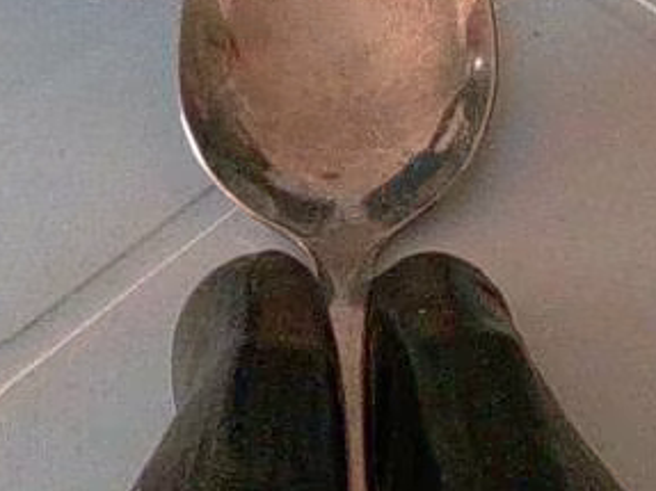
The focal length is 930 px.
How far back from the lens is the spoon bowl at (x=337, y=10)? (in cm) Round it. Write numbers in words. -> thirteen centimetres
Is the surface at (x=515, y=85) nearer the camera than the surface at (x=305, y=359), or is it the reverse? -> the surface at (x=305, y=359)
Estimate depth: the surface at (x=14, y=320). (in cm) Round it. Write numbers in words. -> twelve centimetres
Give me the range from the camera to the surface at (x=588, y=186). (in cm) Round it. Write numbers in words. -> twelve centimetres
Range to the surface at (x=40, y=1)? (in cm) Round it. Write numbers in words. -> fifteen centimetres
